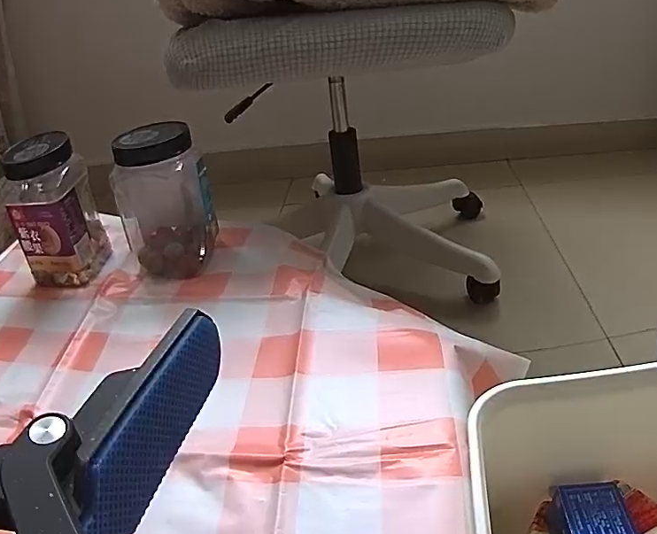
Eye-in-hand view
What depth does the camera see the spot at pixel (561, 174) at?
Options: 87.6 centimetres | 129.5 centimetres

129.5 centimetres

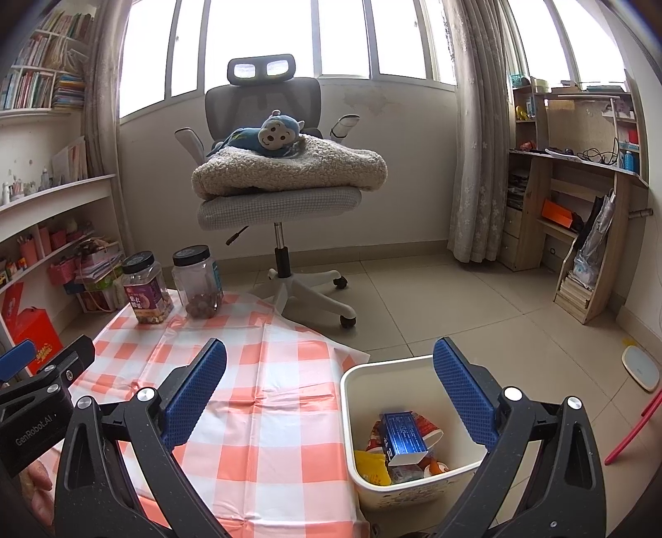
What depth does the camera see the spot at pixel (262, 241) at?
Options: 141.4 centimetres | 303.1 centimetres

141.4 centimetres

